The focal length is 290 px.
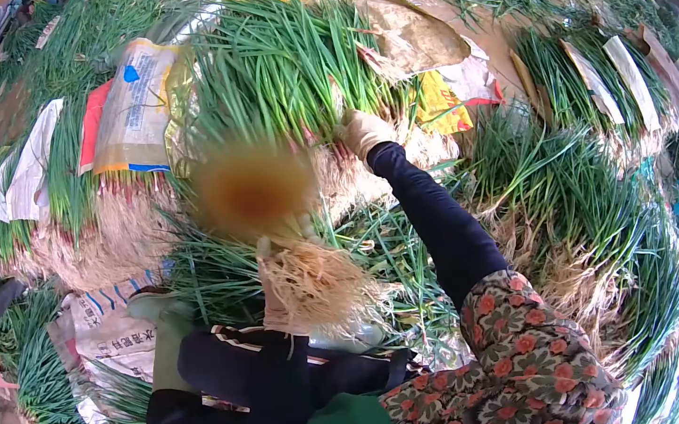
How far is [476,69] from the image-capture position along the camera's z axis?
0.940m

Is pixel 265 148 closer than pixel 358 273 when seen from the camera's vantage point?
No

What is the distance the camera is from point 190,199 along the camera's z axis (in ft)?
2.092

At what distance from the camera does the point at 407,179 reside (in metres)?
0.398

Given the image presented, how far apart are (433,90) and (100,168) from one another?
0.868m

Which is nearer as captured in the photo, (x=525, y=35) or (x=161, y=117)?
(x=161, y=117)

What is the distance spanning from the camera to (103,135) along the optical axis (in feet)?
1.695

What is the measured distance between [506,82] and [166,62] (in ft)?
3.996

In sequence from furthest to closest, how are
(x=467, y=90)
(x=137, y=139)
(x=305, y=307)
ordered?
(x=467, y=90), (x=137, y=139), (x=305, y=307)

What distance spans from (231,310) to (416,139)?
1.937 feet

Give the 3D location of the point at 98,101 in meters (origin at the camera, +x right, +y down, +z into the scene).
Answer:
(-0.774, -0.348, 0.642)

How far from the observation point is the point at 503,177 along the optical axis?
74.1 centimetres

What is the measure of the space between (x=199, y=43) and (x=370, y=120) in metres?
0.566

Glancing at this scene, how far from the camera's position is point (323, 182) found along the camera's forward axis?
0.568m

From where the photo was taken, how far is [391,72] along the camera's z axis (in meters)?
0.611

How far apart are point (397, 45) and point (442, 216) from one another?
20.88 inches

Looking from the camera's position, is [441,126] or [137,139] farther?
[441,126]

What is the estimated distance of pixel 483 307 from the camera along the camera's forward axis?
243 millimetres

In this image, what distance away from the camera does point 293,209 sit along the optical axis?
2.019ft

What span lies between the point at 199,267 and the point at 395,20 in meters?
0.882

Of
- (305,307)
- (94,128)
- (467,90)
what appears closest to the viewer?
(305,307)

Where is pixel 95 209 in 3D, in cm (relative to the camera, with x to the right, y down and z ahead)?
(-57.5, 0.1, 50.5)

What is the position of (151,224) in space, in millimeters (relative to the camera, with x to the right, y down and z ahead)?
(-419, 32, 552)
